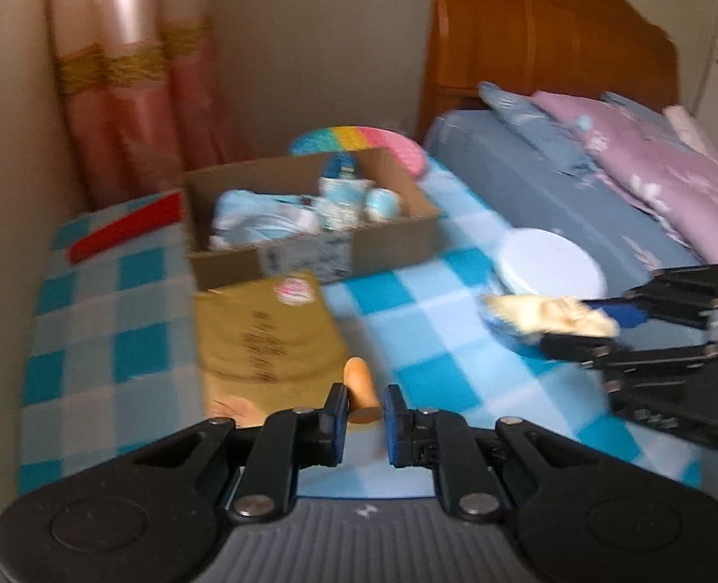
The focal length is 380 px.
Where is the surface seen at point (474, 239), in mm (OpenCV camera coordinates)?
(133, -61, 424)

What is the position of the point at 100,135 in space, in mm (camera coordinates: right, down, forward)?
(-408, -250, 467)

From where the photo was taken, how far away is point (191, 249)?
281mm

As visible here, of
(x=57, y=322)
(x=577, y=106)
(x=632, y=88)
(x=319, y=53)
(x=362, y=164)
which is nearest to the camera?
(x=57, y=322)

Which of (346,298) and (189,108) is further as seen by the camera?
(189,108)

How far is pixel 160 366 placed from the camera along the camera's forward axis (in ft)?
0.917

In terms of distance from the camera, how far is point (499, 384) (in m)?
0.288

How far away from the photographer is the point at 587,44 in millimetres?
1065

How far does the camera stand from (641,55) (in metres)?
1.173

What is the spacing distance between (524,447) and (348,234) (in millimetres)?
260

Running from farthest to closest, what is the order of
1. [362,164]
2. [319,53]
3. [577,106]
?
[319,53], [577,106], [362,164]

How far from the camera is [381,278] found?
36.8cm

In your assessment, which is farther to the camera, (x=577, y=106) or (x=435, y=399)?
(x=577, y=106)

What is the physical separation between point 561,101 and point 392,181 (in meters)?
0.812

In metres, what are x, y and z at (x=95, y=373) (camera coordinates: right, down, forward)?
(-0.227, 0.069, 0.267)

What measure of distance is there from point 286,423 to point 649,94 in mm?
2177

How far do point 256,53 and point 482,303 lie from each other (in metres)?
0.997

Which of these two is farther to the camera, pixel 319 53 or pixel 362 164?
pixel 319 53

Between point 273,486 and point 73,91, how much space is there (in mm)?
629

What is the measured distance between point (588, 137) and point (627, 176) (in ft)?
0.502

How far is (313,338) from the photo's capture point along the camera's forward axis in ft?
0.775

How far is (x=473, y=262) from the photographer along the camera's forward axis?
0.394 meters

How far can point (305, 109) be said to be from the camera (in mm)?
1112
